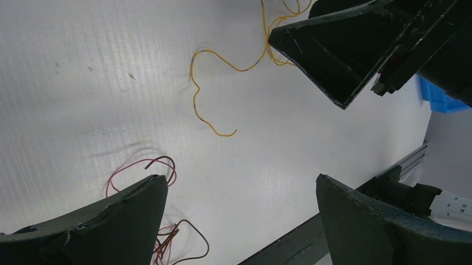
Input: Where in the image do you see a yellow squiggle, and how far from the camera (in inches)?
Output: (197, 91), 10.2 inches
